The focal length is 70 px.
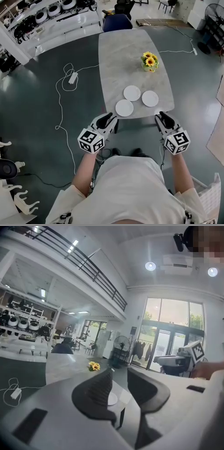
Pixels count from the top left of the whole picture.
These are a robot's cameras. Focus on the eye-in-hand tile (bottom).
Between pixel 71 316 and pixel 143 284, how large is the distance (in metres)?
5.491

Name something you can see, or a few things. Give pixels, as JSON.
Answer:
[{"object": "plate", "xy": [111, 399]}]

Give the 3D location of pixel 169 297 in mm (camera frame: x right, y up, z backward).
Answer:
(3397, 2415, -2870)

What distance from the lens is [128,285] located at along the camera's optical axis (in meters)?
3.899

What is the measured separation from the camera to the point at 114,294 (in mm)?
3317

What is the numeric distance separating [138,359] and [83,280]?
410.0 cm

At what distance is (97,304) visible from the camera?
8.799ft

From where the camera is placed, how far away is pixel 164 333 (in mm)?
3035

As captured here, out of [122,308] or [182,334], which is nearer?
[182,334]

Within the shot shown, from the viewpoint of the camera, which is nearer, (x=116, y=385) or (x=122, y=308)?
(x=116, y=385)

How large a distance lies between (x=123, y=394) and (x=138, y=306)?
14.641 ft

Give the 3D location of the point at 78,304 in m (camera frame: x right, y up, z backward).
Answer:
(-2.042, 1.972, -3.654)

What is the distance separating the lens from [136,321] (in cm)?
378.9

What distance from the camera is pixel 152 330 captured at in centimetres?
334.6

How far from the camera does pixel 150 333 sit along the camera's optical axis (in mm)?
3397

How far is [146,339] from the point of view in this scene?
343.2 cm

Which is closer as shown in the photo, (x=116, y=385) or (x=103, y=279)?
(x=116, y=385)

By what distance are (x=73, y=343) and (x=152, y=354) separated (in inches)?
141.02
